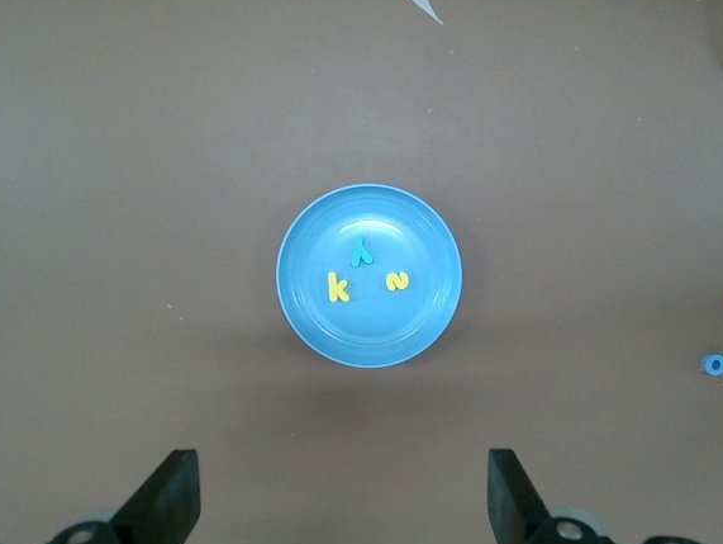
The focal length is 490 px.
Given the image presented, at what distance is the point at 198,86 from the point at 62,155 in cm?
16.7

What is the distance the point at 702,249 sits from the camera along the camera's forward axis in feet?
1.770

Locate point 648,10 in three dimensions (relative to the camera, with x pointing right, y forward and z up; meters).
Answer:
(0.310, 0.517, 0.281)

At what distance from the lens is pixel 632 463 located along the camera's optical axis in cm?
56.5

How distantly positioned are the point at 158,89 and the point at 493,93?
36.1cm

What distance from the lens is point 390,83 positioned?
1.734 ft

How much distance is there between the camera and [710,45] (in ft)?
1.702

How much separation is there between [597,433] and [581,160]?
1.033 ft

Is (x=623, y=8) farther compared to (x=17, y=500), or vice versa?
(x=17, y=500)

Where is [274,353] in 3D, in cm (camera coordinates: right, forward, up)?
(-9.9, 56.0, -9.2)

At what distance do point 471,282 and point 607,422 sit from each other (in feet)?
0.764

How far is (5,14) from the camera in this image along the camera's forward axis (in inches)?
20.84

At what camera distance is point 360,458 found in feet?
1.872

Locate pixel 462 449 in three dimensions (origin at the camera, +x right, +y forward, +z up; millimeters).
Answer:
(119, 567, -207)

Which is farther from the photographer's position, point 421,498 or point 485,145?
point 421,498

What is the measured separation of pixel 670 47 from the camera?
20.46 inches

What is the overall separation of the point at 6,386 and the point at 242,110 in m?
0.414

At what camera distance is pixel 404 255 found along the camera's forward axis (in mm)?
540

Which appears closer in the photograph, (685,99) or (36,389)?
(685,99)

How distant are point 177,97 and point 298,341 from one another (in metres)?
0.297

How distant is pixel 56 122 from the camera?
21.23 inches
